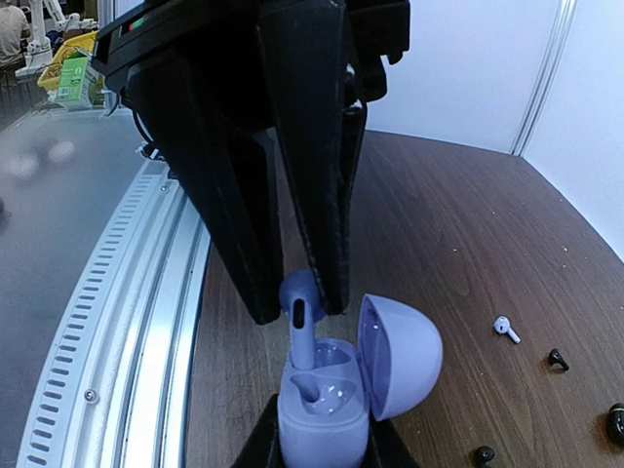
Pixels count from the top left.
The surface at (421,444) and the surface at (330,213) are 22.0 centimeters apart.
The surface at (278,99) lies at a distance from the surface at (421,113) of about 71.7 centimeters.
In this image, the depth of the surface at (453,259) is roughly 37.4 centimeters.
The photo places the surface at (421,113) at a depth of 69.6 centimeters.
In the comparison between the surface at (330,213) and the surface at (67,92), the closer to the camera is the surface at (330,213).
Measured from the camera, the surface at (278,99) is 6.8 centimeters away.
From the lens, the surface at (340,387) is about 7.3 centimeters away.
